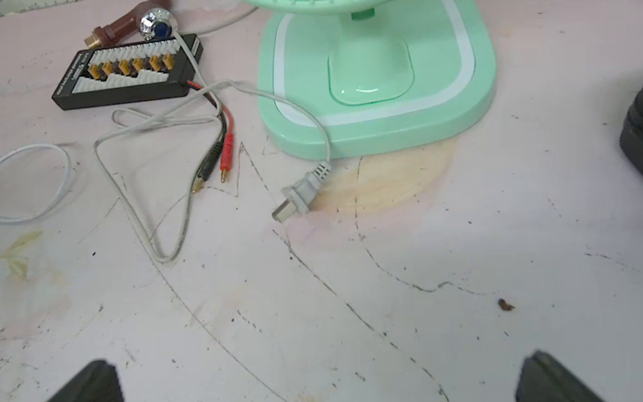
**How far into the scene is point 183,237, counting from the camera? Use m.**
Depth: 0.322 m.

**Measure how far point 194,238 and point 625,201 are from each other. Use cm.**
They're about 28.2 cm apart.

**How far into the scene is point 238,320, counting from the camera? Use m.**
Close to 0.283 m.

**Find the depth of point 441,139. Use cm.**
Its depth is about 31.3 cm.

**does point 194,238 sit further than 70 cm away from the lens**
no

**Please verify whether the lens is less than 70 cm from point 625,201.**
yes

